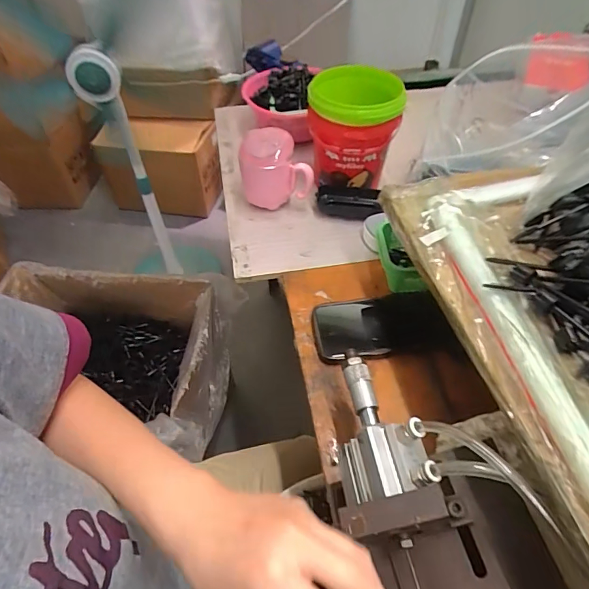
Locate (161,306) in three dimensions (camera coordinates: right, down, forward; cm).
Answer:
(-31.3, 2.8, 96.5)

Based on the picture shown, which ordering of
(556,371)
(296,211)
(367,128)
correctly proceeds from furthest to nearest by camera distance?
(296,211) > (367,128) > (556,371)

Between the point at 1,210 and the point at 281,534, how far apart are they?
63.38 inches

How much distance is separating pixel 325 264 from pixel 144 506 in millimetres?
371

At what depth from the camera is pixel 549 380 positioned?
0.895ft

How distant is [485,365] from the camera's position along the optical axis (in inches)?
11.90

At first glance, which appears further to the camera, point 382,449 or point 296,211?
point 296,211

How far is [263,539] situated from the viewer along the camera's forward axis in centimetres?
22.1

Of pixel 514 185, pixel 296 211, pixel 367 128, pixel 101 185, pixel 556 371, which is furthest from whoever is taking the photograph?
pixel 101 185

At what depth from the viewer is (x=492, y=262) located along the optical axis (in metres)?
0.35

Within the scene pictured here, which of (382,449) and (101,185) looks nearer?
(382,449)

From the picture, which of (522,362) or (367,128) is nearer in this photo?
(522,362)

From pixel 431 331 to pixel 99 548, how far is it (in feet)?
1.19

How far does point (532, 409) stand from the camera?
0.27 m

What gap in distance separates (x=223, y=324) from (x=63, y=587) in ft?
2.26

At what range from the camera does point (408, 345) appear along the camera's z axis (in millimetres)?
456

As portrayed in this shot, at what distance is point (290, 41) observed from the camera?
114.2 centimetres

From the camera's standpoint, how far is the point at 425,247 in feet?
1.25

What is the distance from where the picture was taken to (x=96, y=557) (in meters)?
0.23

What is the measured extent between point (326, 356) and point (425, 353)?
109mm

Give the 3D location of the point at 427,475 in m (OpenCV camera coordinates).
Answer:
(0.092, 0.126, 0.283)

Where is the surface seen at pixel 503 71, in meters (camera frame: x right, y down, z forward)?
(0.470, -0.501, 0.918)
